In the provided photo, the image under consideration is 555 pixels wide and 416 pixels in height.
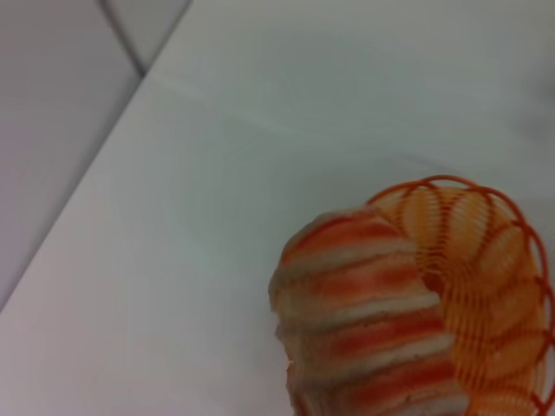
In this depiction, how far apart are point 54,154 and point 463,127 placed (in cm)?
28.5

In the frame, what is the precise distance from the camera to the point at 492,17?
15.84 inches

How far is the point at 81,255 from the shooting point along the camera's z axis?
378 millimetres

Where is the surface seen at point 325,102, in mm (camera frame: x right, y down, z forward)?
(40, -81, 397)

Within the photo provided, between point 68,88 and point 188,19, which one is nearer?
point 68,88

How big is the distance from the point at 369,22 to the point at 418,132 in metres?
0.10

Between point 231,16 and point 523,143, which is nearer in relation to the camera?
point 523,143

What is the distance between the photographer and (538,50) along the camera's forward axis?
386mm

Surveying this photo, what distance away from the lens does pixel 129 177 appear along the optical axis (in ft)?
1.30

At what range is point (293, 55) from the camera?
16.41 inches

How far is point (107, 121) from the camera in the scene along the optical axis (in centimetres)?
41.2

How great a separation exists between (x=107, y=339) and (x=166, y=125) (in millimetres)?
164

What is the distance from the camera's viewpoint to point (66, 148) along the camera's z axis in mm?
378

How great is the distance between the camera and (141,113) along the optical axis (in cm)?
41.6

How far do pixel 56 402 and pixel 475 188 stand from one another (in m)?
0.29

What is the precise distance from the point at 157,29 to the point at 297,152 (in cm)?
15.6

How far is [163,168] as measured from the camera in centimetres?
39.5

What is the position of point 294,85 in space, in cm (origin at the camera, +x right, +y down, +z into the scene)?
(1.7, -9.6, 40.6)

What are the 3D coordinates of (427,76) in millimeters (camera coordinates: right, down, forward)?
(114, -99, 392)

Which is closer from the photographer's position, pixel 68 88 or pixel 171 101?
pixel 68 88

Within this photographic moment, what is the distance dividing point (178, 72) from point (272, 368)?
0.24 metres
